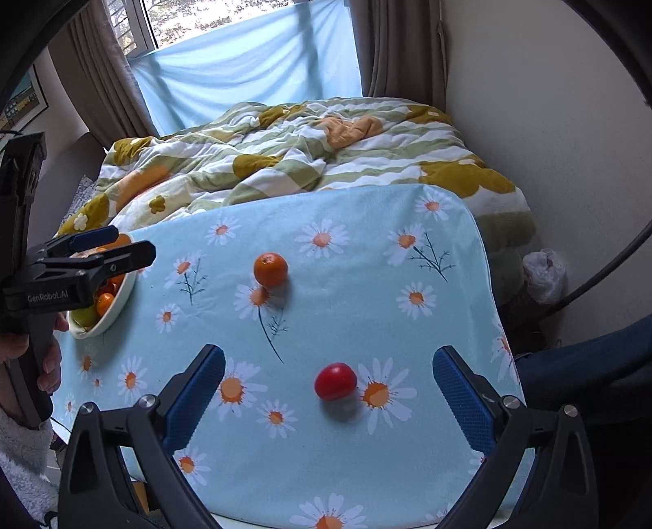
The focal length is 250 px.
Which is farther from the spot the photo was taken from, the spot at pixel column 338, row 423 or the spot at pixel column 241, row 298? -> spot at pixel column 241, row 298
Of the two, the spot at pixel column 177, row 102 and the spot at pixel column 400, row 465, which is closest to the camera? -> spot at pixel column 400, row 465
What is the distance between the spot at pixel column 177, row 102 and the spot at pixel column 400, row 465, measured point to point? [metres] A rough figure will do. Leave out the unit. -> 1.86
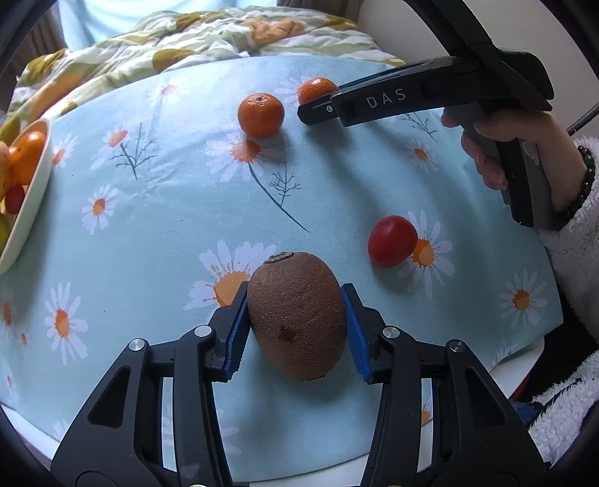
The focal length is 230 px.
Of the two, the spot at pixel column 319, row 332 and the spot at pixel column 155, row 315, which is closest to the camera? -> spot at pixel column 319, row 332
What is the distance between the spot at pixel column 319, row 332 and the spot at pixel column 155, row 315, measured point to point? [metres] A rough figure will do. Leave out the unit. -> 0.10
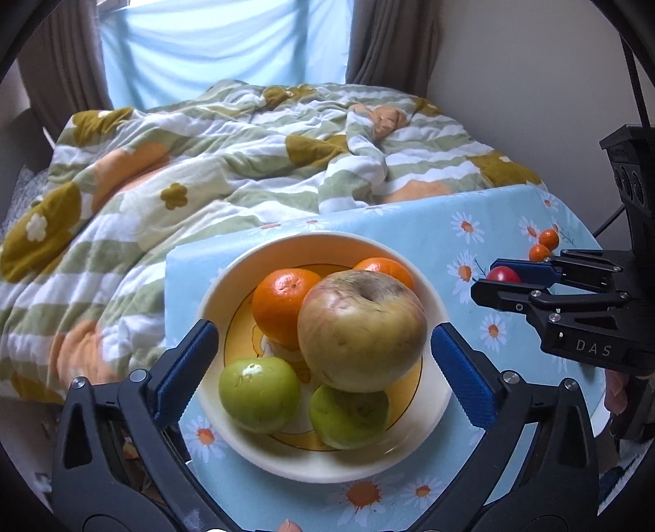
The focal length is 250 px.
Of the two, the spot at pixel column 446, row 397 and the spot at pixel column 163, row 244, which is closest to the camera? -> spot at pixel column 446, row 397
What is the distance between the spot at pixel column 176, row 156 and the spot at pixel column 387, row 202, measured point to point? [metres] A rough figure will do. Leave out the unit. -> 0.60
